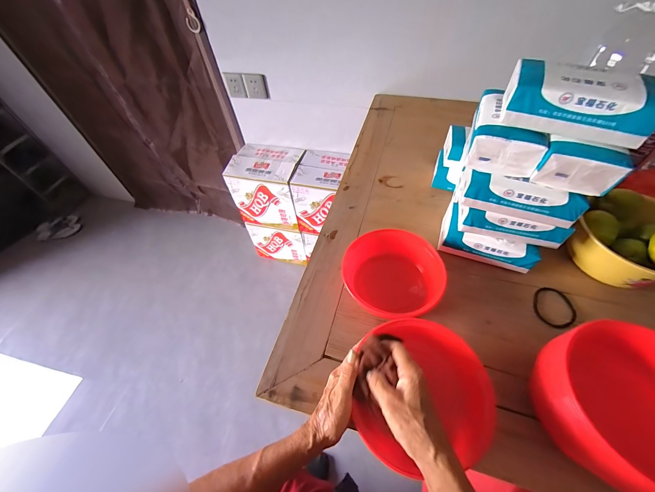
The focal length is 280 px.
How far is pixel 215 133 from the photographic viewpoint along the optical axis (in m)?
1.32

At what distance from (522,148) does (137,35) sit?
131.0cm

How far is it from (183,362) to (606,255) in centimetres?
146.0

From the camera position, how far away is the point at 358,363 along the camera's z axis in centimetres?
34.1

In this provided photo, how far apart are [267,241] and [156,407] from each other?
0.86 meters

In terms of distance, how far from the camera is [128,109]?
1.33m

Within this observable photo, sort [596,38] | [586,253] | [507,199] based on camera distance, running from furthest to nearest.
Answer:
[596,38]
[586,253]
[507,199]

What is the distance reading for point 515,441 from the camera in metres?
0.38

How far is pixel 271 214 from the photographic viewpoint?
1293 millimetres

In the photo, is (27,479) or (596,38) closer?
(596,38)

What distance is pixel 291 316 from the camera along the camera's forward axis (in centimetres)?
47.6

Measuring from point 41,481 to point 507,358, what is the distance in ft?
5.34

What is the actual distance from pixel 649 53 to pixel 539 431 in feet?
2.44

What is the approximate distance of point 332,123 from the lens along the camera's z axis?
4.124 ft

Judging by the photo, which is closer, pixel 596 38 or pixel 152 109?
pixel 596 38

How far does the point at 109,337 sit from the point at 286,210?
1.11 meters

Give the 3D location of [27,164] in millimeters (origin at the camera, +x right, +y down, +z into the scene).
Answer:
(-2127, -574, 1952)

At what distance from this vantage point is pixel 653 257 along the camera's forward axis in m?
0.44

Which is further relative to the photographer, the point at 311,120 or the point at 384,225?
the point at 311,120

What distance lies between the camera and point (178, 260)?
1661 mm

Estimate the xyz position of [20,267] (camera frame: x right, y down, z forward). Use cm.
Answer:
(-182.1, 12.7, 163.2)

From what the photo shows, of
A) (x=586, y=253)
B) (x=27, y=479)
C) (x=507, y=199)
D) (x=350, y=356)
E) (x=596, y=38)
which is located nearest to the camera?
(x=350, y=356)

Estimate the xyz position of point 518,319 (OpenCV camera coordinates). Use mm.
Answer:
(316, 121, 455)
